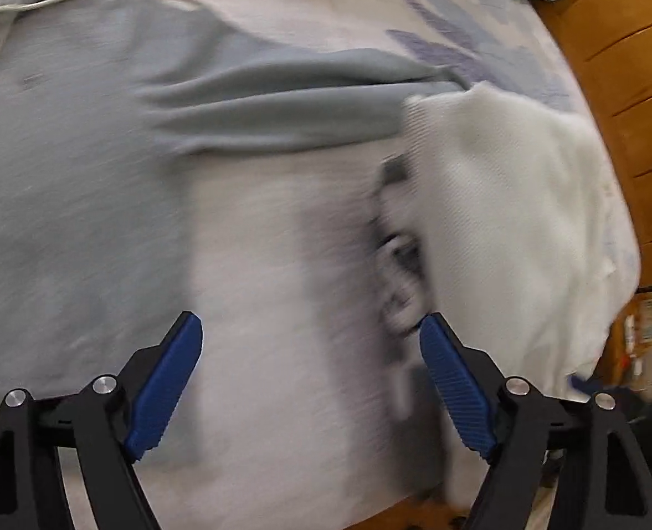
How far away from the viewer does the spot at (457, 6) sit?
45.2 cm
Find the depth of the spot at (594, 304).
25.8 cm
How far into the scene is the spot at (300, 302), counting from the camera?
24.1 cm
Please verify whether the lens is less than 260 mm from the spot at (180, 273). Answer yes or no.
yes
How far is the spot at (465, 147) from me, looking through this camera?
16.3 cm
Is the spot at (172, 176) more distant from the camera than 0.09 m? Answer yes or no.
yes
